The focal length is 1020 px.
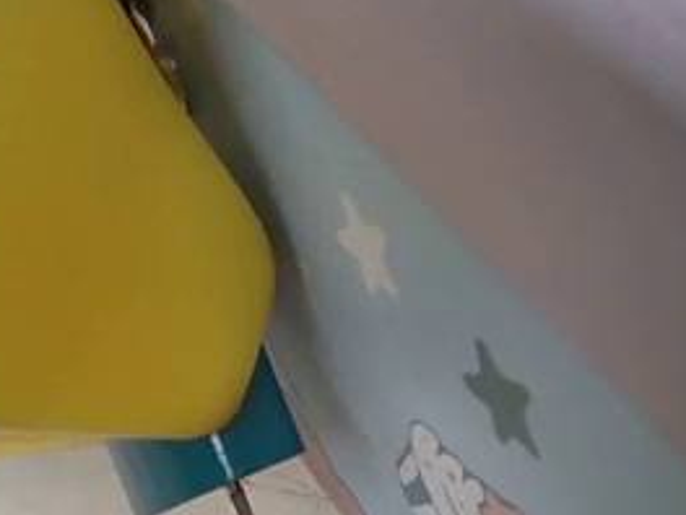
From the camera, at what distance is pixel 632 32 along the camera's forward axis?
3.6cm

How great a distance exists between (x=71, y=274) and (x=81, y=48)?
0.013m

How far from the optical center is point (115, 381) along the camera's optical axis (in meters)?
0.064

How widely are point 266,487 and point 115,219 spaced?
86mm

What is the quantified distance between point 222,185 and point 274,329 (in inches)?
0.91

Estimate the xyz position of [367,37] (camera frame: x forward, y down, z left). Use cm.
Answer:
(4.9, -1.0, -0.1)

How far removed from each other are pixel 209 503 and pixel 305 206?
0.083 metres

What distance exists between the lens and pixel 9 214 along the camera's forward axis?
55 millimetres

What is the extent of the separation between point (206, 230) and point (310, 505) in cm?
7.8

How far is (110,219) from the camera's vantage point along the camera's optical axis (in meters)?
0.062

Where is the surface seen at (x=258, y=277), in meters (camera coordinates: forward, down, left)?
(0.077, 0.002, 0.006)

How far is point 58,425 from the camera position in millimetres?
60

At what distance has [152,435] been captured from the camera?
0.069m

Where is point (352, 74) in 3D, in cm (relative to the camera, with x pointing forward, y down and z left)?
(5.2, -0.9, 0.0)

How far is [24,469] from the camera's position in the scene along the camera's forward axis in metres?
0.148

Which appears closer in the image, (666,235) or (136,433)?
(666,235)

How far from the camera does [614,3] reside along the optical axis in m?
0.037

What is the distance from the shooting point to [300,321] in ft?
0.279

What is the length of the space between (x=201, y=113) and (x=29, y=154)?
0.025 meters
